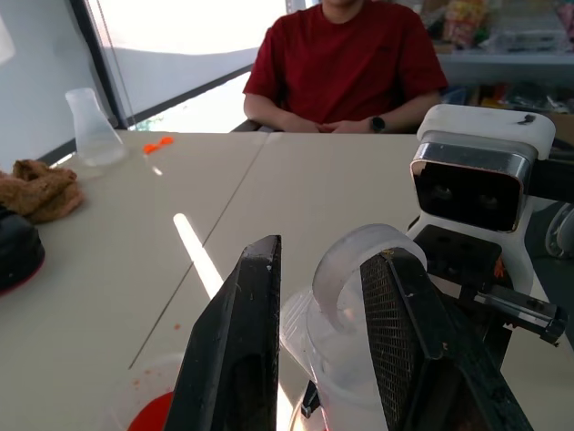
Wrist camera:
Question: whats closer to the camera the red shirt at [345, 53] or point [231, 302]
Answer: point [231, 302]

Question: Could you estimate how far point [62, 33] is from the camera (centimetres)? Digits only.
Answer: 89.9

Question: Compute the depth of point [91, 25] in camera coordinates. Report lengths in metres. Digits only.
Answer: 0.956

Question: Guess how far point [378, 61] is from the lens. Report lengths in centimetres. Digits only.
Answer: 95.4

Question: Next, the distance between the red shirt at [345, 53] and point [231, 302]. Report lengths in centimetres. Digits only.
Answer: 102.1

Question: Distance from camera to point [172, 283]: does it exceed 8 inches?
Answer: Yep.

